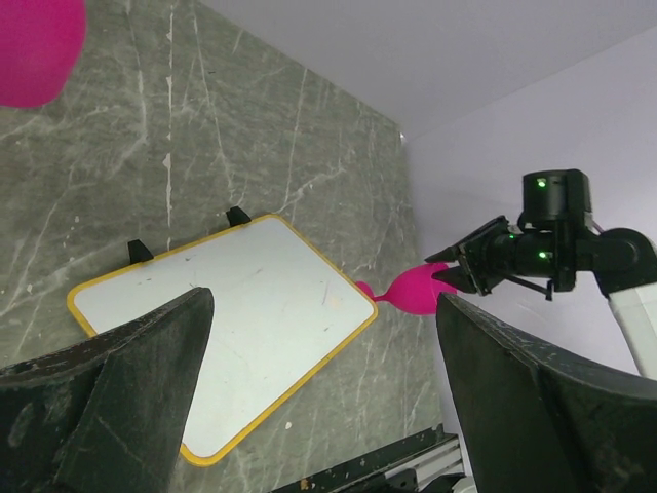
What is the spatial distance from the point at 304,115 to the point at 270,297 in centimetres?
40.2

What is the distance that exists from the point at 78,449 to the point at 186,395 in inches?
2.24

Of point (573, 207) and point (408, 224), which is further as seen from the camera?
point (408, 224)

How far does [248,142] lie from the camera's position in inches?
24.41

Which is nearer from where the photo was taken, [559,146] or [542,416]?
[542,416]

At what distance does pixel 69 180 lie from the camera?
418mm

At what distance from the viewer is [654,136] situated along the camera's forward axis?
0.692m

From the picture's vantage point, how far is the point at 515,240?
503 mm

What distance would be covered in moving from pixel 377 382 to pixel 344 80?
1.950ft

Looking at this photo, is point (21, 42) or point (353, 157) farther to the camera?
point (353, 157)

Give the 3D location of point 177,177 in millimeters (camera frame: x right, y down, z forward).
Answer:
(-193, -92, 514)

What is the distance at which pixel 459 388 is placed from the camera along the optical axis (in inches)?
4.90

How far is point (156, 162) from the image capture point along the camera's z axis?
0.497 m

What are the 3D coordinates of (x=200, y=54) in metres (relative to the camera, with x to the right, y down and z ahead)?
(-0.187, -0.287, 0.589)

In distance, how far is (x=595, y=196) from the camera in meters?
0.740

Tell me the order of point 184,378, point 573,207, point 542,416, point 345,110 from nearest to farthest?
point 542,416 → point 184,378 → point 573,207 → point 345,110

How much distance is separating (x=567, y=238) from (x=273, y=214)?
1.295 feet

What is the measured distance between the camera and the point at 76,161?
1.406ft

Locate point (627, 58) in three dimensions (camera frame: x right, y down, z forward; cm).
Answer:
(55.2, -35.1, 73.1)

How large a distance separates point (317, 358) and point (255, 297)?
10.0 cm

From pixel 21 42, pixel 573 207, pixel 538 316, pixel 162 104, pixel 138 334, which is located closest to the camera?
pixel 138 334

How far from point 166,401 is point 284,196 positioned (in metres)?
0.551

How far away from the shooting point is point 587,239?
427 millimetres
